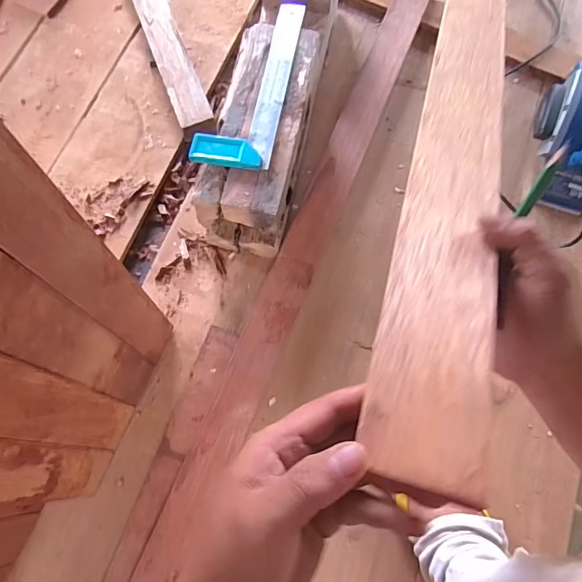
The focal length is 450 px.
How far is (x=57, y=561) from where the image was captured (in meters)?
0.565

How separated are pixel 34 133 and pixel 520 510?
38.55 inches

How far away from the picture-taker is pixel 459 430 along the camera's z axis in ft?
0.699

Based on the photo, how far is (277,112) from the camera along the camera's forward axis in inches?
25.81

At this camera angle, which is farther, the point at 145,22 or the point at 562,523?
the point at 145,22

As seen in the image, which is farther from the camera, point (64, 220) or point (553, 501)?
point (553, 501)

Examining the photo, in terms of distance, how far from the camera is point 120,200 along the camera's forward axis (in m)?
0.760

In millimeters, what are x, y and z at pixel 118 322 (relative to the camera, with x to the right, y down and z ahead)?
(-200, 37, 511)

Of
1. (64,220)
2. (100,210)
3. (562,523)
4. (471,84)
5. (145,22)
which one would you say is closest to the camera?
(64,220)

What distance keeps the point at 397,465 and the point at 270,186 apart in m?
0.480

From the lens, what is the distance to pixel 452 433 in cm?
21.2

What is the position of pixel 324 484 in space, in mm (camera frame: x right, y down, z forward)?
(14, 84, 188)

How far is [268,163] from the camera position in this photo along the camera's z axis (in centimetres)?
62.2

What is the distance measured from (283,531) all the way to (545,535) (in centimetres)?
56.2

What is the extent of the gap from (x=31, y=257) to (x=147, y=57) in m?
0.668

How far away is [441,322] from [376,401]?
66 mm

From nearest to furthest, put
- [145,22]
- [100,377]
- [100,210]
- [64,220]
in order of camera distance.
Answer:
[64,220]
[100,377]
[100,210]
[145,22]

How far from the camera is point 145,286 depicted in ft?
2.337

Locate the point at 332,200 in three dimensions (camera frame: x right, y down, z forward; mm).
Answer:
(65, -141, 724)

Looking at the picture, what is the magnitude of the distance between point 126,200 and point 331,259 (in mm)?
357

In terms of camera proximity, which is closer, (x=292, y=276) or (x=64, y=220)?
(x=64, y=220)

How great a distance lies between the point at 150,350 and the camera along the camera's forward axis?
0.629 m

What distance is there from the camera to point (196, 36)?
88.7 centimetres
